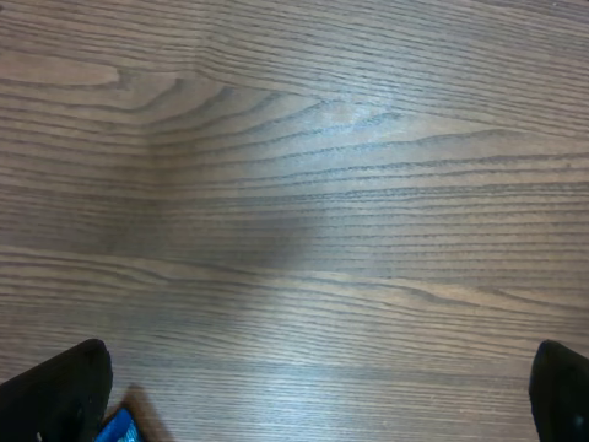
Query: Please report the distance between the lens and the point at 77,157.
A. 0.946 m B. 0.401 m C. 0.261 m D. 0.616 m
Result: C.
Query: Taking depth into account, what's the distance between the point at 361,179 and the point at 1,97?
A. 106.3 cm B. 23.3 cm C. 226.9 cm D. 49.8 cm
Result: B.
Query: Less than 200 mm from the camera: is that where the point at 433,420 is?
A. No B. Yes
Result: A.
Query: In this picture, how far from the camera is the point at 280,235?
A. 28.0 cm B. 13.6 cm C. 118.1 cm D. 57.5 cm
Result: A.
